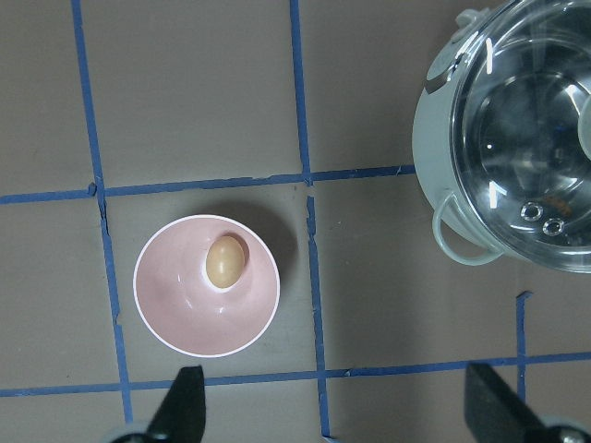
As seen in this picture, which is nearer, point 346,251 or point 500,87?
point 500,87

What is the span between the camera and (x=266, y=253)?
0.455 metres

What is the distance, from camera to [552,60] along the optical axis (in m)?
0.409

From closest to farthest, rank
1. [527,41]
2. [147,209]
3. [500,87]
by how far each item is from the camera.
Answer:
[527,41], [500,87], [147,209]

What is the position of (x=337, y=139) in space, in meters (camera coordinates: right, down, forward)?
(0.043, -0.091, 0.479)

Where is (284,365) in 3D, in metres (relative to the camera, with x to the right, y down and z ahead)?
(-0.018, 0.173, 0.513)

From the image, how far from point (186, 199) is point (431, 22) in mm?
334

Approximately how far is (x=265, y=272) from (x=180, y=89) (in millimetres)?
225

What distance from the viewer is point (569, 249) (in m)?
0.376

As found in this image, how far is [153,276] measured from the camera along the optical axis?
459mm

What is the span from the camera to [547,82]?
423mm

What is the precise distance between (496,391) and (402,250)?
0.376 meters

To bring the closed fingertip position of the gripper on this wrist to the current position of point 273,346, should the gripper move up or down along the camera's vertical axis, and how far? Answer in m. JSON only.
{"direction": "down", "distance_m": 0.092}

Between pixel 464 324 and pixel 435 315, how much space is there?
0.117 feet

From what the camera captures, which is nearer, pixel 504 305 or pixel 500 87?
pixel 500 87

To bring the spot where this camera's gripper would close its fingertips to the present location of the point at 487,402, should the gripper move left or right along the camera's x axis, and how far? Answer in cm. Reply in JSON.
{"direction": "right", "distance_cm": 4.4}

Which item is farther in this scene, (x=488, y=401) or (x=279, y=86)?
(x=279, y=86)

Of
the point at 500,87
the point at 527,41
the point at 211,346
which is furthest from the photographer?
the point at 211,346

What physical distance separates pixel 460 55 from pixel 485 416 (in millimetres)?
310

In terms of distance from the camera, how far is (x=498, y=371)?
51.1 centimetres

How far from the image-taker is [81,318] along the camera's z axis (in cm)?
50.9

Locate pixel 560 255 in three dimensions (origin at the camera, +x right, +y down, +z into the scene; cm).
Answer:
(22.7, 3.0, 37.1)

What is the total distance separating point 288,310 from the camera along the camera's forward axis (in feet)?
1.656

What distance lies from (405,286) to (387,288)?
0.071 feet

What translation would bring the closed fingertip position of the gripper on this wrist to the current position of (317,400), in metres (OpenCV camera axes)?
(0.010, 0.159, 0.357)

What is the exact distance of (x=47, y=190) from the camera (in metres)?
0.490

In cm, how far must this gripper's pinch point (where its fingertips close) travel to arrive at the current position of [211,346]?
32.5
